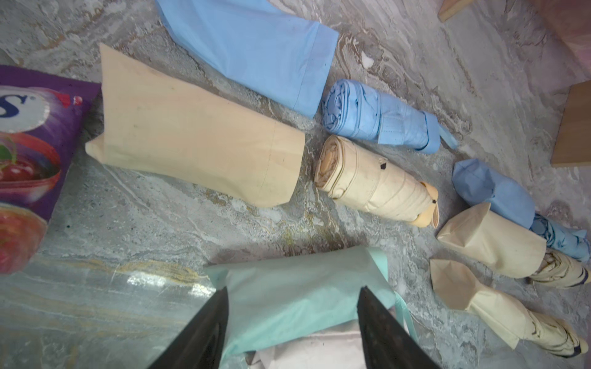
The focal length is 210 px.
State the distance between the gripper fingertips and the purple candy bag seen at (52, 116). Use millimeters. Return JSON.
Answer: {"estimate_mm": 196}
